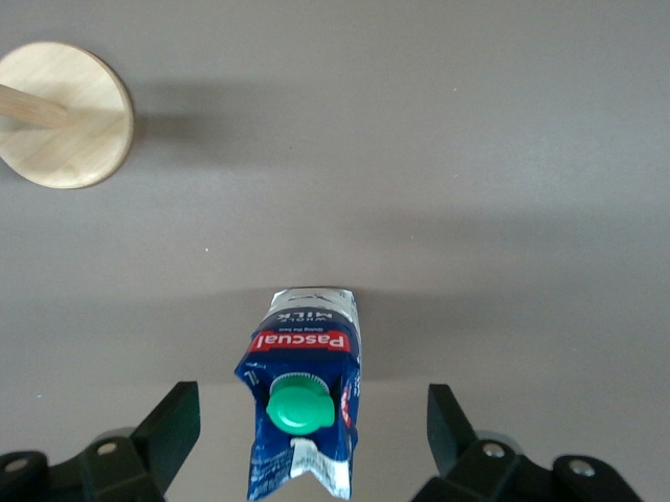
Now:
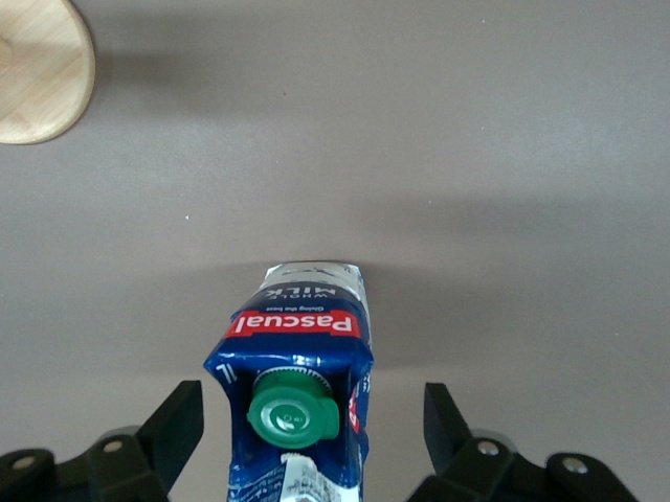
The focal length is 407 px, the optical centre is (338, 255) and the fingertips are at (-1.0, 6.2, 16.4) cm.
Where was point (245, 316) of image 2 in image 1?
[263, 335]
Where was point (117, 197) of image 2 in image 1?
[148, 232]
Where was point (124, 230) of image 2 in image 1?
[152, 260]
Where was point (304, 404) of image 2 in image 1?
[308, 401]
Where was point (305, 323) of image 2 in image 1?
[308, 341]
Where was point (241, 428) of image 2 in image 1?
[262, 418]
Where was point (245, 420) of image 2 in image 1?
[265, 413]
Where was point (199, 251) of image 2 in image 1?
[216, 278]
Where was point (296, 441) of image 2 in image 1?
[302, 429]
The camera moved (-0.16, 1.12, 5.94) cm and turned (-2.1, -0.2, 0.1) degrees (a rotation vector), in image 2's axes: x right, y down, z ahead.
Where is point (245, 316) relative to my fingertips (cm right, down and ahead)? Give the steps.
Match in image 1: (263, 335)
Lens distortion: small
Without the rotation = (263, 335) rotated by (2.1, 0.2, -0.1) degrees = (265, 320)
Shift in x = 265 - 245 = 20 px
Pixels from centre = 265 - 338 = -73 px
Depth = (focal length * move right - pixels from centre * move ahead) / shift = (407 * (-0.16) - (-73) * 5.94) / 20 = (-65.12 - (-433.62)) / 20 = 368.5 / 20 = 18.4 cm
Right of the camera = (x - centre x) * depth / focal length = (245 - 338) * 18.4 / 407 = -4.2 cm
Down from the camera = (y - centre y) * depth / focal length = (316 - 255) * 18.4 / 407 = 2.8 cm
Offset = (right, down, depth) - fingertips = (-4.2, 2.8, 18.4) - (-1.0, 6.2, 16.4) = (-3.2, -3.4, 2.0) cm
Would the fingertips close on that exact spot? no
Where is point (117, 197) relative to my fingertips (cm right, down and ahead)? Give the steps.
Match in image 1: (148, 232)
Lens distortion: small
Without the rotation = (148, 232) rotated by (2.1, 0.2, -0.1) degrees = (149, 217)
Shift in x = 149 - 117 = 32 px
Pixels from centre = 149 - 338 = -189 px
Depth = (focal length * move right - pixels from centre * move ahead) / shift = (407 * (-0.16) - (-189) * 5.94) / 32 = (-65.12 - (-1122.66)) / 32 = 1057.54 / 32 = 33.0 cm
Right of the camera ≈ -18.0 cm
Down from the camera ≈ -4.8 cm
Offset = (right, down, depth) - fingertips = (-18.0, -4.8, 33.0) - (-1.0, 6.2, 16.4) = (-17.0, -11.0, 16.6) cm
Would the fingertips close on that exact spot? no
